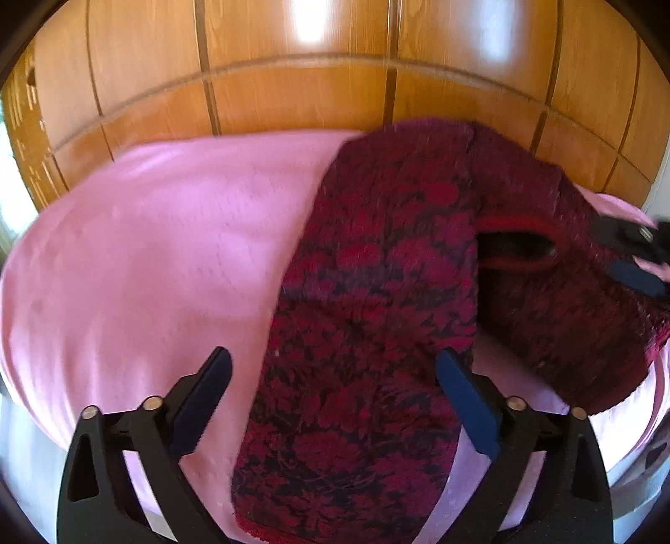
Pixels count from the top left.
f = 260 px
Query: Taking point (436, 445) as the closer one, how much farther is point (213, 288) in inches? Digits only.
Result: 3.7
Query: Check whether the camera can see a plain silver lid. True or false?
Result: false
